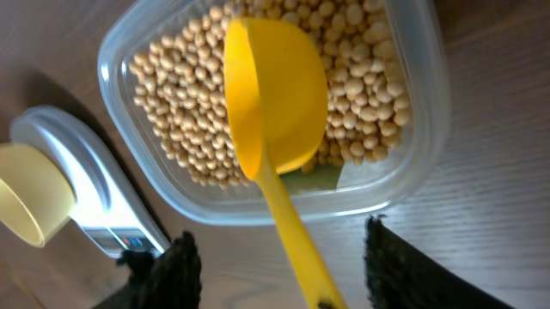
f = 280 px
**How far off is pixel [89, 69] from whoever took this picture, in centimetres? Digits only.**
26.3

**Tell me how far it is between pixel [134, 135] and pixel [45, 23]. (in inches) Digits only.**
7.7

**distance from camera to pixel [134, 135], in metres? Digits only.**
0.166

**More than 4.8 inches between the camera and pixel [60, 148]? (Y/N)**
Y

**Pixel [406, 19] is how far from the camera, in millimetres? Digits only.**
86

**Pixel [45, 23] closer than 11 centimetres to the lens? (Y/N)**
N

